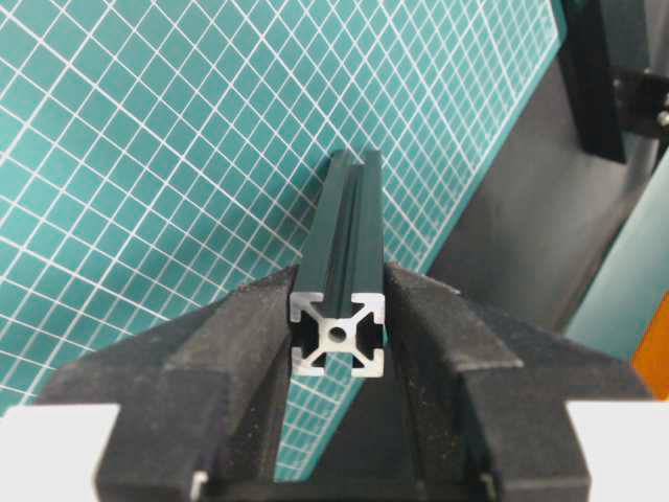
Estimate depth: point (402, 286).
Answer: Approx. 13.5 centimetres
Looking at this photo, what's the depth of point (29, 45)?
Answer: Approx. 16.8 centimetres
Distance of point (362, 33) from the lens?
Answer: Approx. 25.0 centimetres
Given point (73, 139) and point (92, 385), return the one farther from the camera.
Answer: Point (73, 139)
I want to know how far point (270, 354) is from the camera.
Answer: Approx. 12.3 centimetres
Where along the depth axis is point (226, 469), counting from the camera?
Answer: Approx. 9.0 centimetres
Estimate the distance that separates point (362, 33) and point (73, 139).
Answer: Approx. 11.5 centimetres
